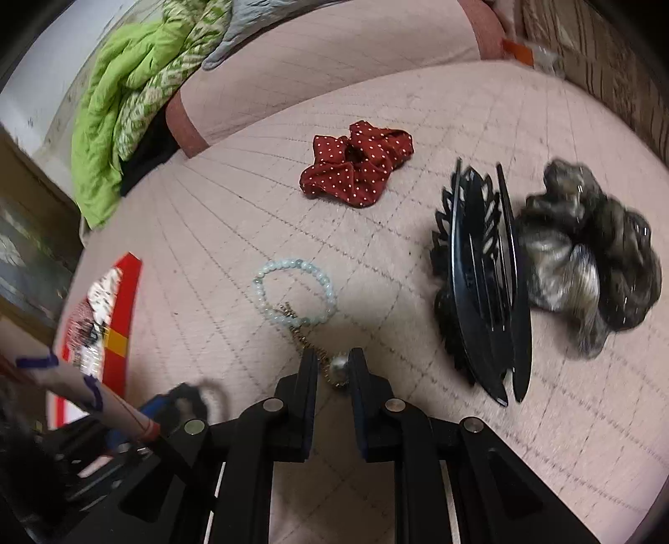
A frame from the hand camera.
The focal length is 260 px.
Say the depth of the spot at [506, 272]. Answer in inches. 3.9 in
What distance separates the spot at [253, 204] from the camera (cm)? 24.3 cm
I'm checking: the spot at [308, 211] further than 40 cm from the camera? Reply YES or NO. NO
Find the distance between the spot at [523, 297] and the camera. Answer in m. 0.095 m
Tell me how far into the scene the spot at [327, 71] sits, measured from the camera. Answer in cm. 35.2 cm
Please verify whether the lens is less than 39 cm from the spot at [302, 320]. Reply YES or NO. YES
